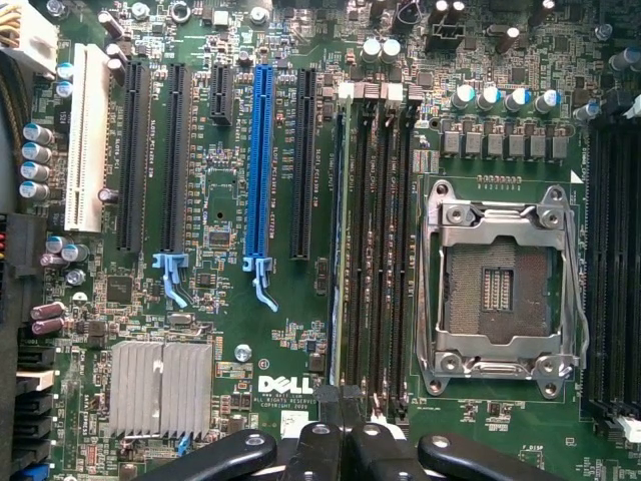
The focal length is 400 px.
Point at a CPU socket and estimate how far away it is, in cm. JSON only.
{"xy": [497, 306], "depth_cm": 18.9}
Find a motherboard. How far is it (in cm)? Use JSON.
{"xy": [283, 199], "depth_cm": 19.3}
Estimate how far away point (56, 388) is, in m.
0.189
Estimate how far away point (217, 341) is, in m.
0.190
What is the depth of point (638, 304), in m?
0.188
